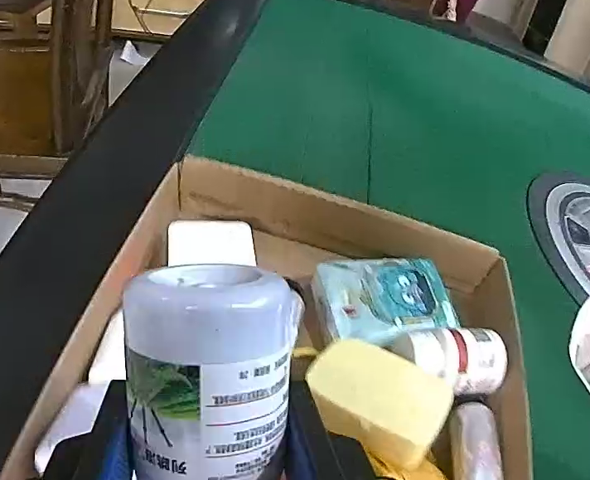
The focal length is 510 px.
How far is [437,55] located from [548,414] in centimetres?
47.1

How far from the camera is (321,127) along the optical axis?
416 millimetres

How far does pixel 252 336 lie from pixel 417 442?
0.135 m

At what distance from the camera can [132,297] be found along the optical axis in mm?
92

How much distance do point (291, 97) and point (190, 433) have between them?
389 mm

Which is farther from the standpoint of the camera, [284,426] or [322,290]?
[322,290]

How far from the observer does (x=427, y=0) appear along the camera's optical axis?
1185 mm

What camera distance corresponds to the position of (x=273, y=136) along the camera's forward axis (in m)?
0.393

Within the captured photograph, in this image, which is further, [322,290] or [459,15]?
[459,15]

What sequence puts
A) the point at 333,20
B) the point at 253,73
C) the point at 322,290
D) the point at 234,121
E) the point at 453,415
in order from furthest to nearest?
the point at 333,20, the point at 253,73, the point at 234,121, the point at 322,290, the point at 453,415

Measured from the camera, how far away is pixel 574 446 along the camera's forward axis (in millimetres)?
256

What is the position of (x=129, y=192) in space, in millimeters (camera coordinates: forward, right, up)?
(315, -106, 31)

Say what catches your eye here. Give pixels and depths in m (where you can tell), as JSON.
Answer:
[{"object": "cardboard box", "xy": [342, 215], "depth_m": 0.296}, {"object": "wooden chair", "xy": [12, 93], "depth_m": 0.827}, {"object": "wipes pack", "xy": [385, 293], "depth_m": 0.268}, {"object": "clear plastic bottle", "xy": [205, 392]}]

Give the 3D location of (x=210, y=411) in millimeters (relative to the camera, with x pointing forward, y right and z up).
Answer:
(88, -15, -31)

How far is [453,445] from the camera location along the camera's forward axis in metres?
0.218

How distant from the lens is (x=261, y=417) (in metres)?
0.094

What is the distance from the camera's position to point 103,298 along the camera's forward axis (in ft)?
0.715

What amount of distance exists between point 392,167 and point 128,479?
1.127 ft
